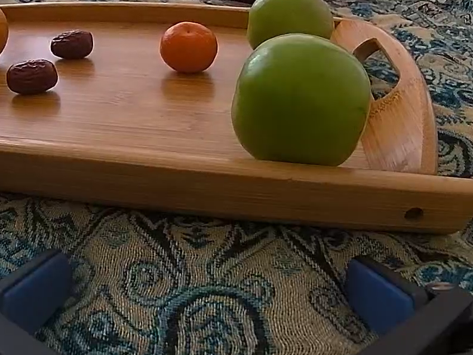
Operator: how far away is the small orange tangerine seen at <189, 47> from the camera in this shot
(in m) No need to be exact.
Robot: It's 0.27 meters away.
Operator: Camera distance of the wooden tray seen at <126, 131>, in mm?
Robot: It's about 221 millimeters away.
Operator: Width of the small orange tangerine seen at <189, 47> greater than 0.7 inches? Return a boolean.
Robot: True
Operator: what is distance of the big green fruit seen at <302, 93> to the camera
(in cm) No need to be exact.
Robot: 16 centimeters, roughly.
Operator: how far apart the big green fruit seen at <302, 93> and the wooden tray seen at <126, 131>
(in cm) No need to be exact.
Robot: Best guess: 10 centimeters.
